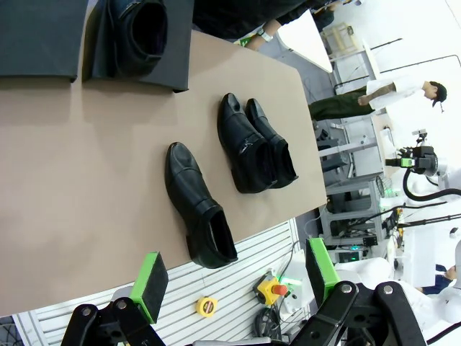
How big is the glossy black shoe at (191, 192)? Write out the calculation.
Actual span ≈ 26.8 cm
Edge pixels: (174, 142), (218, 267)
Span in the image = √((218 − 174)² + (267 − 142)²) = 133 px
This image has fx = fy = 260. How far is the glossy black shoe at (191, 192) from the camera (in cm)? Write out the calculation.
Distance = focal length × actual span ÷ span in the image = 260 × 26.8 ÷ 133 = 52.4 cm
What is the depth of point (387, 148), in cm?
222.2
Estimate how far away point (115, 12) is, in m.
0.365
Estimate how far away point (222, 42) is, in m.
0.735
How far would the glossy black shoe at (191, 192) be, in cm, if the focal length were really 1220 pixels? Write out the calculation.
Distance = focal length × actual span ÷ span in the image = 1220 × 26.8 ÷ 133 = 245.8 cm
